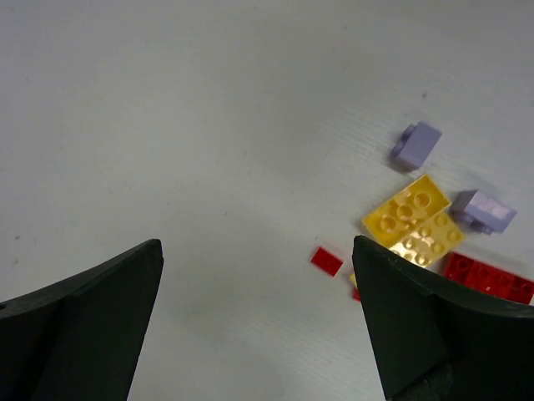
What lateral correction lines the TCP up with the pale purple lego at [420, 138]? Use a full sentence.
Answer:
The side-to-side move that centers the gripper on the pale purple lego at [420, 138] is 4.8in to the right.
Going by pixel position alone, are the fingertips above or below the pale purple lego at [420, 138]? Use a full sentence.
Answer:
In the picture, the fingertips are below the pale purple lego at [420, 138].
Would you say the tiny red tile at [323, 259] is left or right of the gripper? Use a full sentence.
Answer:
From the hand's current position, the tiny red tile at [323, 259] is to the right.
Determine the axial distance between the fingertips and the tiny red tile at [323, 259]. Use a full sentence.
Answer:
Depth-wise, along the approach, the tiny red tile at [323, 259] lies in front of the fingers by 2.5in.
